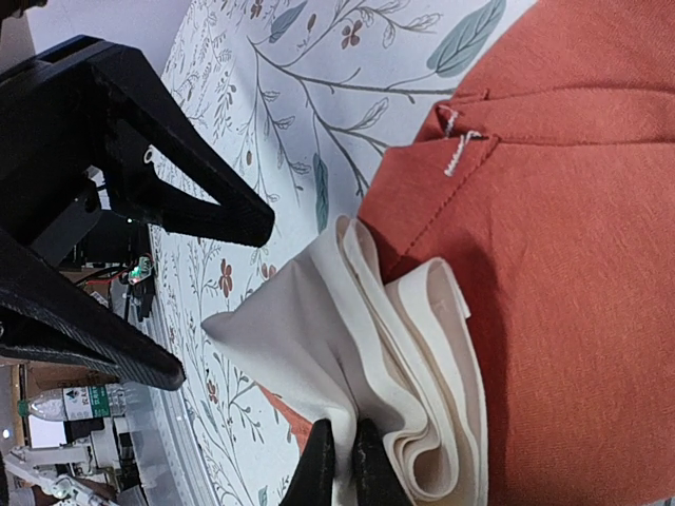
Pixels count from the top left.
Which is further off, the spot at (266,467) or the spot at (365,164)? the spot at (266,467)
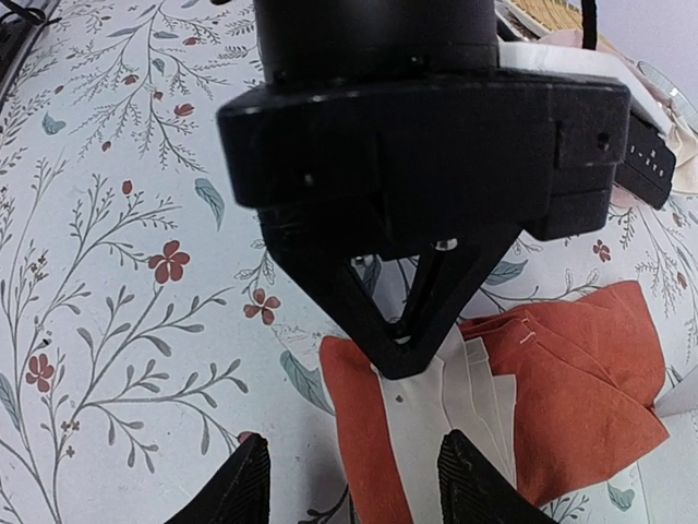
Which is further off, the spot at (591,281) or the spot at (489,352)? the spot at (591,281)
